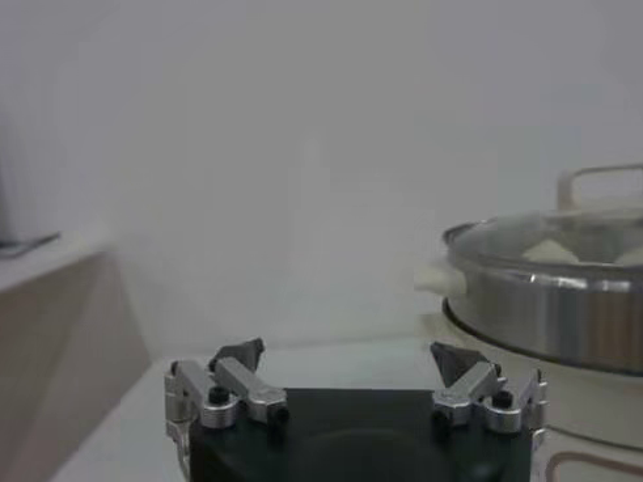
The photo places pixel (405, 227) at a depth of 71 centimeters.
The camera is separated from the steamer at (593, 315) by 27 centimeters.
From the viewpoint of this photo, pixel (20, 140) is 70 centimeters away.
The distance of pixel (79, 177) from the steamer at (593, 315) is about 74 centimeters.
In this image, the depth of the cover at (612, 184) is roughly 67 centimeters.
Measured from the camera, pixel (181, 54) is 67 centimeters away.
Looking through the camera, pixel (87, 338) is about 75 centimeters away.
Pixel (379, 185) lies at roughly 70 centimeters from the camera.
